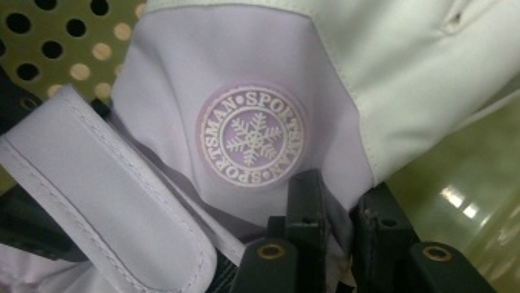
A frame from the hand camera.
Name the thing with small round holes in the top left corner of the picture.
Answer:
perforated olive-green surface
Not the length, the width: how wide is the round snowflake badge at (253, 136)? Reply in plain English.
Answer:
To grasp the round snowflake badge at (253, 136), the gripper must open about 2.9 cm.
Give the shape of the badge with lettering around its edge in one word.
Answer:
round
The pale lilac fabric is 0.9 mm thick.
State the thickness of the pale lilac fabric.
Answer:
0.9 mm
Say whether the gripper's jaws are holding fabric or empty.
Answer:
holding fabric
